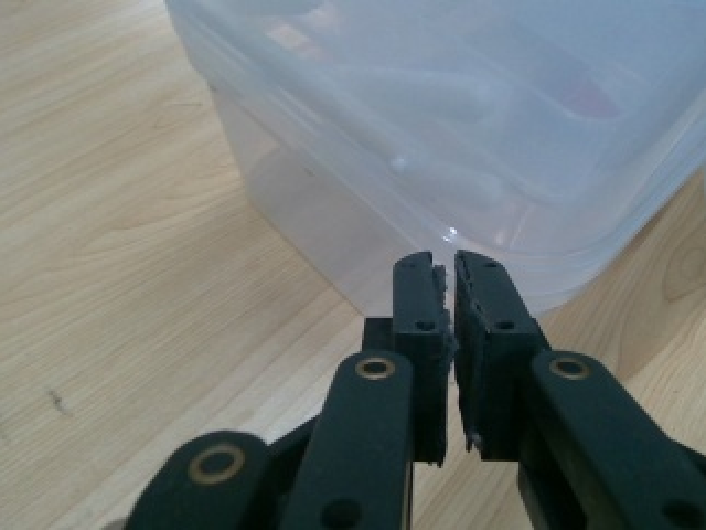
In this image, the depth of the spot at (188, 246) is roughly 25.3 cm.
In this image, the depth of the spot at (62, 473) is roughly 19.8 cm.
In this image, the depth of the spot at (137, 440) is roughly 20.3 cm.
